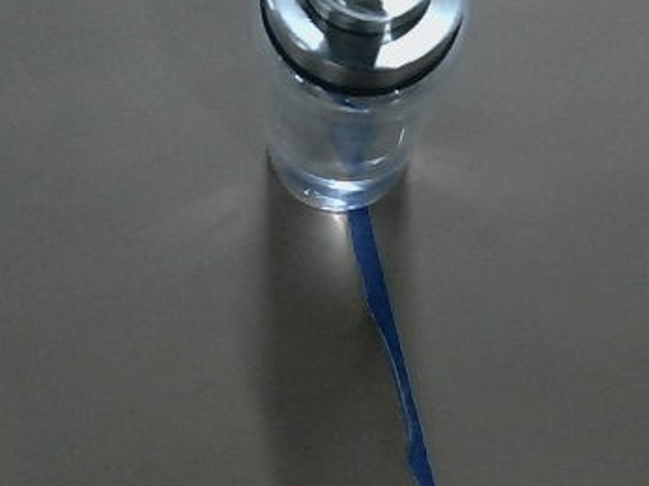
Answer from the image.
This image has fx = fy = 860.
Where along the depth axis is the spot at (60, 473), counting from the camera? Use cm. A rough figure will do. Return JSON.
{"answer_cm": 35}
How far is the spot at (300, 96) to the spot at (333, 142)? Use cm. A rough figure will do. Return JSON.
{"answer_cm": 4}
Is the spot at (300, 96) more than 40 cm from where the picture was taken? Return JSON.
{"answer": false}
